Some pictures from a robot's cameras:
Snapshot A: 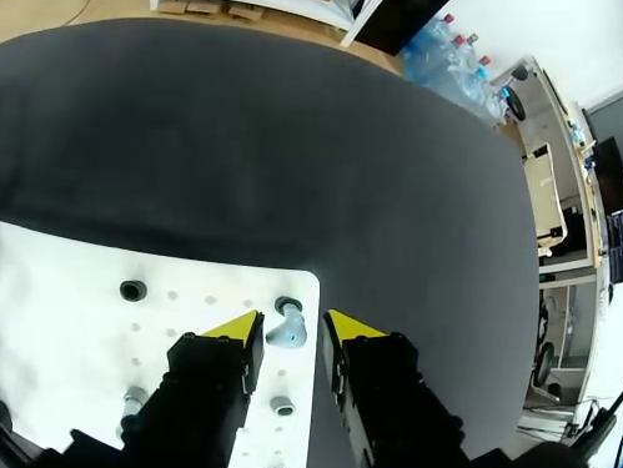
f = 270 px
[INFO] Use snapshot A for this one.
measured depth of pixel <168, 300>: 0.11 metres
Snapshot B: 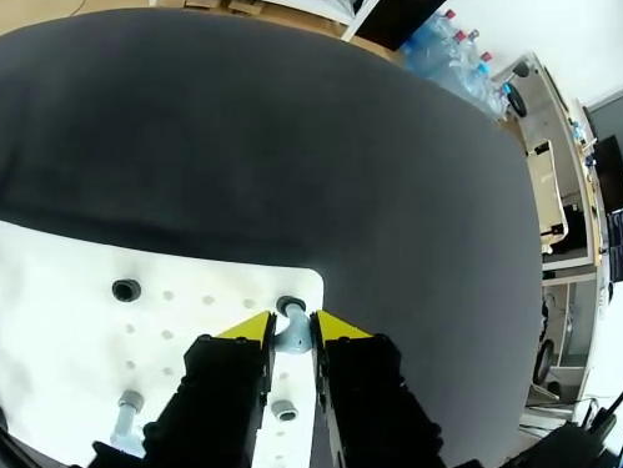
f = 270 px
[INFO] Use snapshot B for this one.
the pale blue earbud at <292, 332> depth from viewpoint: 0.10 metres
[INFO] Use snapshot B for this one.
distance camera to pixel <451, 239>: 0.19 metres
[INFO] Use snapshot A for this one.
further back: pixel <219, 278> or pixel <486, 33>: pixel <486, 33>
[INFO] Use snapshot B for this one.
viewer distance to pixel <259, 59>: 0.15 metres
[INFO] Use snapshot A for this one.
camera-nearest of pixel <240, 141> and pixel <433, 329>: pixel <240, 141>
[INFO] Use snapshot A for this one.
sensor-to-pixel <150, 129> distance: 0.13 metres
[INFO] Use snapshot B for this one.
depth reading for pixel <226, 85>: 0.14 metres
